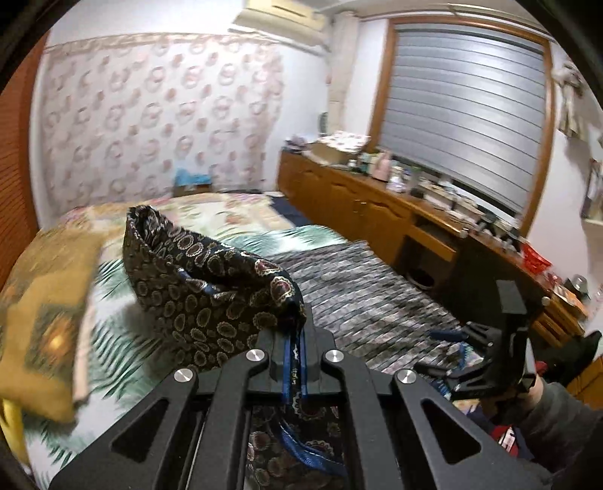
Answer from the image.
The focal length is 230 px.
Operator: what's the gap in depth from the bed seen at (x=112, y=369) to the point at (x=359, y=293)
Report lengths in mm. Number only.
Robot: 204
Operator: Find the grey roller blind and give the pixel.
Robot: (x=463, y=112)
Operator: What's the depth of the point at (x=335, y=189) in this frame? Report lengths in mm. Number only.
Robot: 1700
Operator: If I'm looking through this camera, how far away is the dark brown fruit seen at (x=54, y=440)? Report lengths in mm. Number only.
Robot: no dark brown fruit in this image
